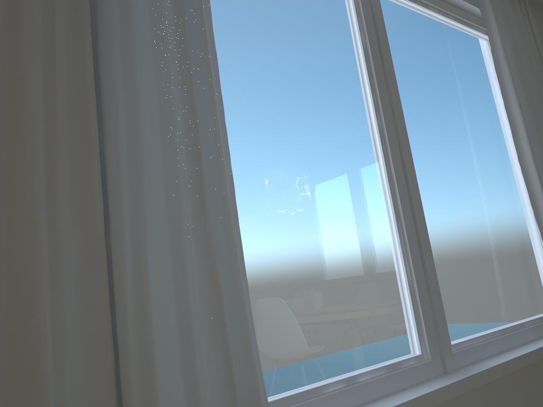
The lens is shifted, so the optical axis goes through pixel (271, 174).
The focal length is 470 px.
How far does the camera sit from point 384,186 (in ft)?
6.58

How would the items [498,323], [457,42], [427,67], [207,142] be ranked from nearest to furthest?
[207,142]
[498,323]
[427,67]
[457,42]

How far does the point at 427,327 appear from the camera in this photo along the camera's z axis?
188 cm

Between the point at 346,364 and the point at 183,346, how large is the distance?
2.48 feet

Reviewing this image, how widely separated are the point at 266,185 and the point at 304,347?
0.55 m

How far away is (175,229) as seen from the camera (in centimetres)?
115

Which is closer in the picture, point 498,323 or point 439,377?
point 439,377

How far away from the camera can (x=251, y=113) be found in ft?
5.46

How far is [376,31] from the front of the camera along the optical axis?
225 cm

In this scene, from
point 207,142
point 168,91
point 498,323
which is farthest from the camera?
point 498,323

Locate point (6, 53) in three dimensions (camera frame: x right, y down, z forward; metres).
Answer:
(-0.60, -0.27, 1.06)

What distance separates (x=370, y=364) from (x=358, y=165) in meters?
0.77

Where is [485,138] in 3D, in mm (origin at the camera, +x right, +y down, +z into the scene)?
(1228, -202, 2687)

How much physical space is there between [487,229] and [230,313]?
1730 mm

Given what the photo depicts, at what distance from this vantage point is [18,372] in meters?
0.88

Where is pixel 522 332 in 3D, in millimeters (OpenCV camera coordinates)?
(1227, 775, 2299)

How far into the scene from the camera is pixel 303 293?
5.20 ft

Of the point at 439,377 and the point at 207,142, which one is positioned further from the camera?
the point at 439,377

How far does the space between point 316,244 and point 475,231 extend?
1.09 metres

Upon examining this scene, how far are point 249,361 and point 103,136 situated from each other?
66 cm

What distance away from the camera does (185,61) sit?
131cm

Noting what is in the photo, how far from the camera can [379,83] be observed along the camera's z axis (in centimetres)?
214

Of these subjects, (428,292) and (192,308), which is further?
(428,292)
